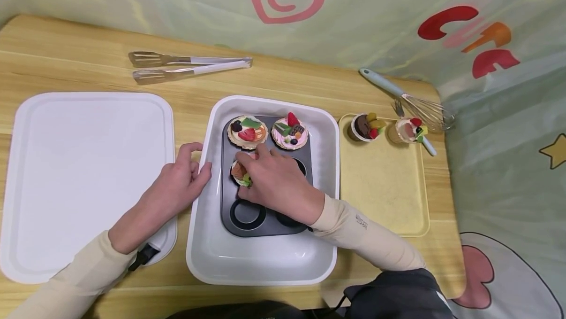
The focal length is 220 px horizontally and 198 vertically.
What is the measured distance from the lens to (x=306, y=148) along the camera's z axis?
457 mm

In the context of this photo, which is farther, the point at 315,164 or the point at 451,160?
the point at 451,160

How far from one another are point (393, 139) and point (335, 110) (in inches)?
6.44

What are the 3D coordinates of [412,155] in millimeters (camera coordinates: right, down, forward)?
(320, -11, 553)

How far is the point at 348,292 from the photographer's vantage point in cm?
33.4

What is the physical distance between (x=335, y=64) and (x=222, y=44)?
275 mm

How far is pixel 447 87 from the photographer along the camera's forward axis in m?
0.598

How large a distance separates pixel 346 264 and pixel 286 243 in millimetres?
137

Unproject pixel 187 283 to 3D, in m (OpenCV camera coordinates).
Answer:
(-0.162, 0.233, 0.370)

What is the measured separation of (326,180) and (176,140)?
318 millimetres

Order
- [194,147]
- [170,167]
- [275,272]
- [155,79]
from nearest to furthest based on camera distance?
[170,167] < [194,147] < [275,272] < [155,79]

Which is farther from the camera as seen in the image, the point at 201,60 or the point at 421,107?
the point at 421,107

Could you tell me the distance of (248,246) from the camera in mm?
416

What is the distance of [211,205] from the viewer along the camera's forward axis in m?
0.407

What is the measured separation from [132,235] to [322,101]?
469 millimetres

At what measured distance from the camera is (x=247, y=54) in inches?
19.88

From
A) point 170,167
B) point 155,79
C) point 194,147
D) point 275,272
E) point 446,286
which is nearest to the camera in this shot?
point 170,167

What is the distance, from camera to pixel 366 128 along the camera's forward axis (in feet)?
1.534

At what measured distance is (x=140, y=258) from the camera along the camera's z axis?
33.4 cm

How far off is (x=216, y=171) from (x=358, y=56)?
0.435 meters

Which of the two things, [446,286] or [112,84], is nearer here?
[112,84]

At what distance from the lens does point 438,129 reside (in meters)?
0.579

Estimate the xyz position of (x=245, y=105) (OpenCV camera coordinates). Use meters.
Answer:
(-0.074, -0.118, 0.431)
